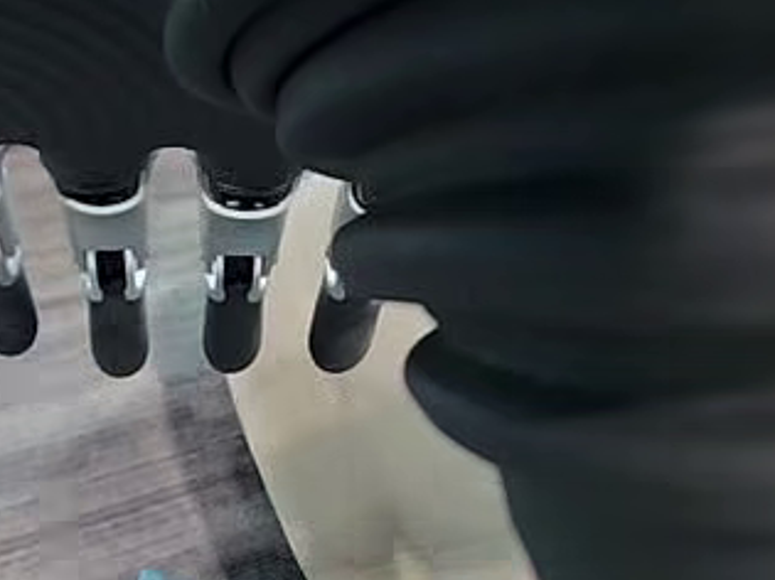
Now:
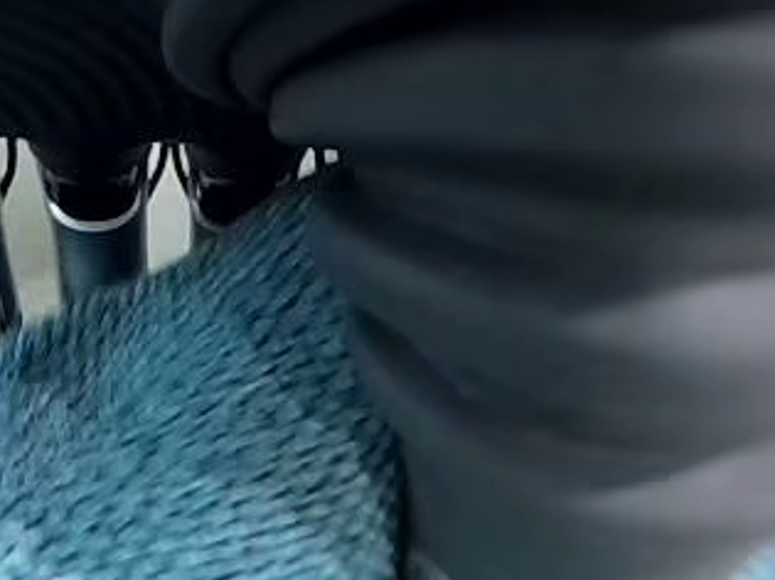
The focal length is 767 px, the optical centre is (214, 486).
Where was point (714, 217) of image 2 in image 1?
on the gripper
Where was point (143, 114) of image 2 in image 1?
on the gripper
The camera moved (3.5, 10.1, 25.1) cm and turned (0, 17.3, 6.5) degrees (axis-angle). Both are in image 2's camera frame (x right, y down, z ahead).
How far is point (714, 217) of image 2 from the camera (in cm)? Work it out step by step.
In image 1: it moves with the camera, so can't triangulate
Depth by eye ≈ 5.1 cm
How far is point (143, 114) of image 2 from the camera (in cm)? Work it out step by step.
In image 1: it moves with the camera, so can't triangulate
Depth by eye ≈ 9.4 cm
